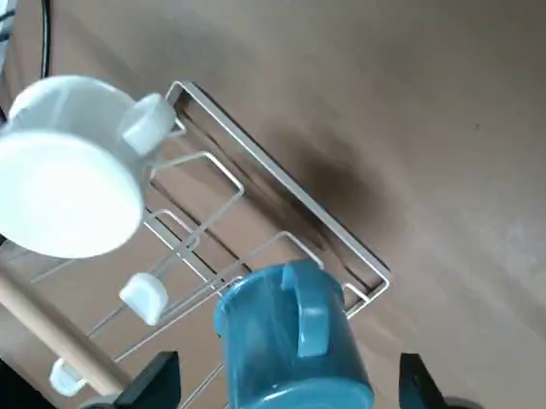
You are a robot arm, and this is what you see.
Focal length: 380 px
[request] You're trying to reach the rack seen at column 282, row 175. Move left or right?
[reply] Left
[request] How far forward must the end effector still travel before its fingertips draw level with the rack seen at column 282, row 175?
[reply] 15.7 centimeters
